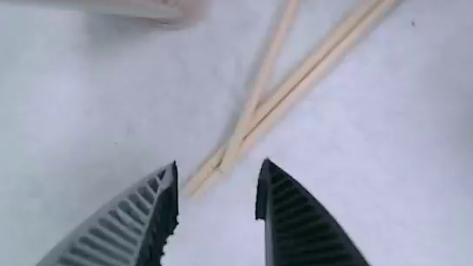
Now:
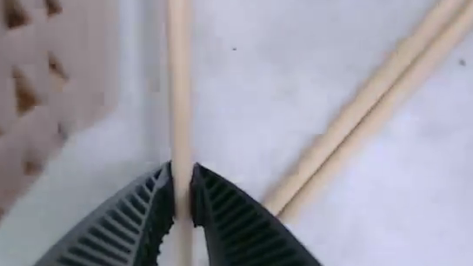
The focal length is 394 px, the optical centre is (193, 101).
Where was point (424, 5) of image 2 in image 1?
out of view
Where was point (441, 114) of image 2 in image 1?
[395, 50]
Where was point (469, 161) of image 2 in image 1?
[413, 88]
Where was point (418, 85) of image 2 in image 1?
[382, 28]
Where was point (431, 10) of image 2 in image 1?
out of view
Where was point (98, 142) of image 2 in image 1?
[179, 34]
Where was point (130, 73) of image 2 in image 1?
out of view
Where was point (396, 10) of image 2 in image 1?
out of view
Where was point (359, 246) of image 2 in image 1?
[333, 143]
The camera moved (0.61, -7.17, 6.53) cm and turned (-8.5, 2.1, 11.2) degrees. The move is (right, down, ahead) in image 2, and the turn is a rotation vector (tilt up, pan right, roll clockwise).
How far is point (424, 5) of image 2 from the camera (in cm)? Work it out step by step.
In image 1: out of view, so can't triangulate
Depth by eye ≈ 10.4 cm
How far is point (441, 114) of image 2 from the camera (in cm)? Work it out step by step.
In image 1: (395, 50)
Lens distortion: small
Without the rotation = (395, 50) rotated by (8.5, -2.1, -11.2) degrees = (365, -48)
Disparity in y = -48 - 114 = -162 px
Pixels from centre = -48 - 101 = -149 px
Depth = (focal length * move down - pixels from centre * move ahead) / disparity = (394 * (-7.17) - (-149) * 6.53) / (-162) = (-2824.98 - (-972.97)) / (-162) = -1852.01 / (-162) = 11.4 cm
